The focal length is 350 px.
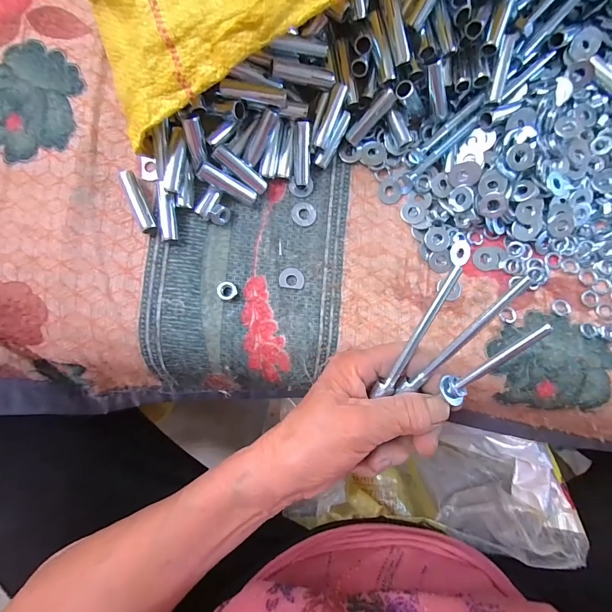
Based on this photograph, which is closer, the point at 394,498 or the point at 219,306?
the point at 219,306

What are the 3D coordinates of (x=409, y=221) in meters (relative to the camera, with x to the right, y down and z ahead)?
(0.079, -0.065, 0.266)

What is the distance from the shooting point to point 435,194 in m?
0.267

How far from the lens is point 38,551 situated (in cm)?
28.0

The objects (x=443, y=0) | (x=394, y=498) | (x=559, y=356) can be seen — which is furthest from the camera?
(x=394, y=498)

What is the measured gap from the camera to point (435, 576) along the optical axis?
0.277 metres

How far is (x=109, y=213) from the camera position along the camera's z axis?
0.797ft

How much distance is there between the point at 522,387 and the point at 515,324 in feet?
0.157

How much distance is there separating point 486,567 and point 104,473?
1.172ft

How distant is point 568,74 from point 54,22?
0.375 m

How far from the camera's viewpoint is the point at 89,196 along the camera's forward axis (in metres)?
0.238

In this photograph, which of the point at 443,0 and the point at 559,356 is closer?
the point at 443,0

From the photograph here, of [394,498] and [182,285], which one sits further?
[394,498]

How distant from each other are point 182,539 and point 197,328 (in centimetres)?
12.9

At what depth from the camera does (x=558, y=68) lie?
25.8 cm

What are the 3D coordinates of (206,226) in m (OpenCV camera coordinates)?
(-0.072, -0.058, 0.254)

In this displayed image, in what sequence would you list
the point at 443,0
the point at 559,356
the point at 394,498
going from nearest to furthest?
the point at 443,0 → the point at 559,356 → the point at 394,498

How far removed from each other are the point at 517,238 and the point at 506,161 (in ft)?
0.190

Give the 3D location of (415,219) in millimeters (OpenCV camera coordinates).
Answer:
(83, -66, 266)

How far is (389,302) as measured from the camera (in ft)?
0.850

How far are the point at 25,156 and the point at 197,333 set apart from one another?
0.565ft

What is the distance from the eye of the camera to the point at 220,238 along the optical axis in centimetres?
25.5

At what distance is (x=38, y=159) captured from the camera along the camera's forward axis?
0.793 ft
